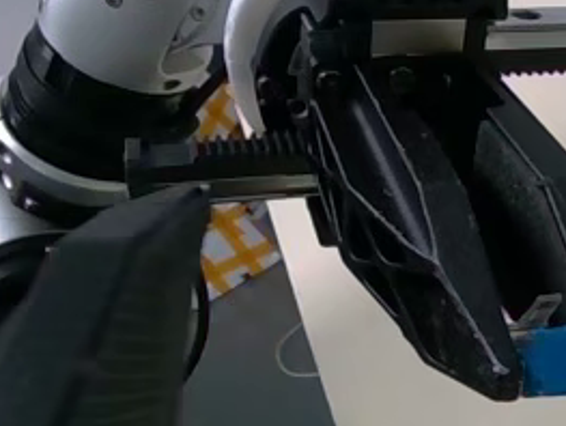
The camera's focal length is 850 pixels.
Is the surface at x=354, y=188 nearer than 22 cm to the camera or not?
Yes

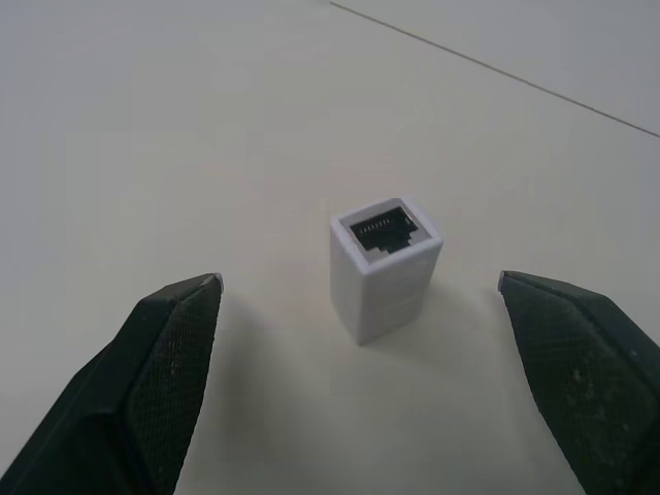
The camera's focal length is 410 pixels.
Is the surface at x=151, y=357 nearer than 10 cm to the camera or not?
Yes

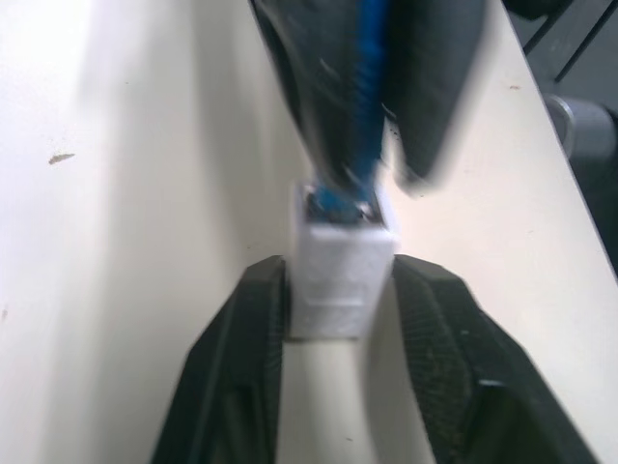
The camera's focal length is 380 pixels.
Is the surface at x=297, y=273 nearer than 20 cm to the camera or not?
Yes

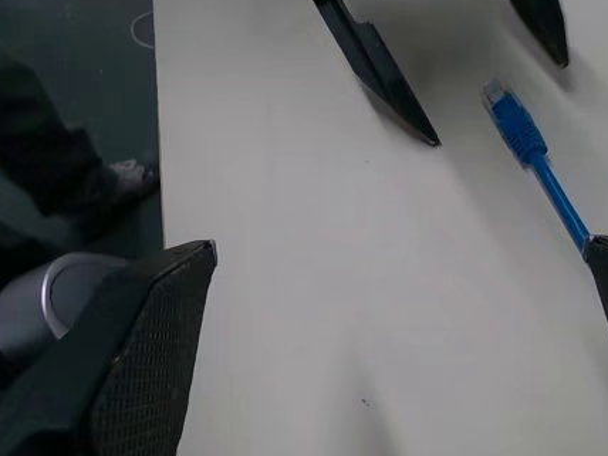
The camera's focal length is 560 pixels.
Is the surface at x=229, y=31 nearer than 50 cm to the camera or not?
Yes

